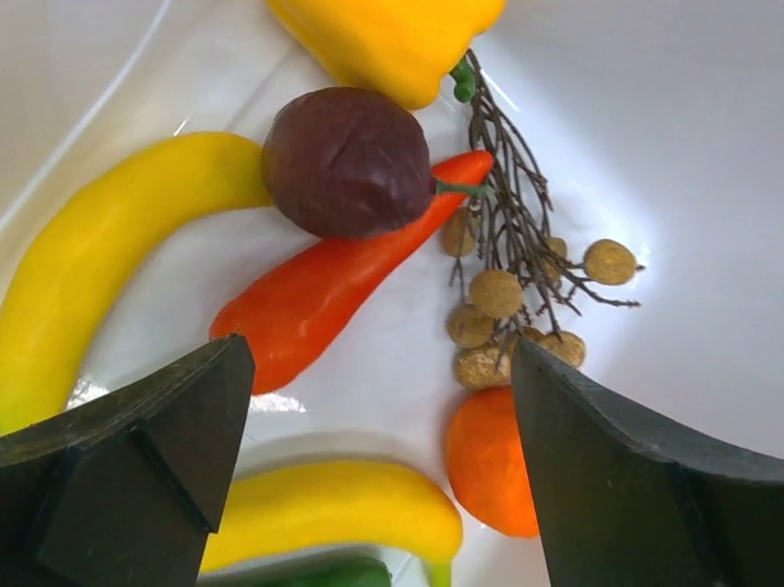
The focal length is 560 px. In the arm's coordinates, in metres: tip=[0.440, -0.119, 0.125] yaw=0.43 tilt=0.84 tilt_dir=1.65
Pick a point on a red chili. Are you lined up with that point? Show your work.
Red chili: at (296, 306)
Spot straight below the gripper: (318, 306)
Offset right in the image ≈ -0.009 m
Offset up in the image ≈ 0.000 m
Image right, in the arm's axes = (cos(yaw), sin(yaw)) = (cos(0.43), sin(0.43)) = (0.909, 0.417)
Image up, in the arm's axes = (-sin(yaw), cos(yaw)) = (-0.417, 0.909)
Move = offset right · image right + offset up · image up = -0.009 · (0.909, 0.417) + 0.000 · (-0.417, 0.909) = (-0.008, -0.004) m
Goal = tip + move = (0.440, -0.119) + (-0.008, -0.004) = (0.432, -0.123) m
Distance to move = √((-0.008)² + (-0.004)²) = 0.009 m
Lined up (within 0.02 m)? 0.009 < 0.02, so yes
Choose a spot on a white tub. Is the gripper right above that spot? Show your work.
White tub: at (718, 95)
Spot straight below the gripper: (318, 306)
Offset right in the image ≈ 0.155 m
Offset up in the image ≈ 0.085 m
Image right, in the arm's axes = (cos(yaw), sin(yaw)) = (cos(0.43), sin(0.43)) = (0.909, 0.417)
Image up, in the arm's axes = (-sin(yaw), cos(yaw)) = (-0.417, 0.909)
Move = offset right · image right + offset up · image up = 0.155 · (0.909, 0.417) + 0.085 · (-0.417, 0.909) = (0.105, 0.142) m
Goal = tip + move = (0.440, -0.119) + (0.105, 0.142) = (0.545, 0.023) m
Distance to move = √(0.105² + 0.142²) = 0.177 m
Lined up (within 0.02 m)? 0.177 ≥ 0.02, so no
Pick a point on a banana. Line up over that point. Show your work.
Banana: at (191, 177)
Spot straight below the gripper: (318, 306)
Offset right in the image ≈ -0.047 m
Offset up in the image ≈ 0.049 m
Image right, in the arm's axes = (cos(yaw), sin(yaw)) = (cos(0.43), sin(0.43)) = (0.909, 0.417)
Image up, in the arm's axes = (-sin(yaw), cos(yaw)) = (-0.417, 0.909)
Move = offset right · image right + offset up · image up = -0.047 · (0.909, 0.417) + 0.049 · (-0.417, 0.909) = (-0.063, 0.025) m
Goal = tip + move = (0.440, -0.119) + (-0.063, 0.025) = (0.377, -0.094) m
Distance to move = √((-0.063)² + 0.025²) = 0.068 m
Lined up already (within 0.02 m)? 0.068 ≥ 0.02, so no
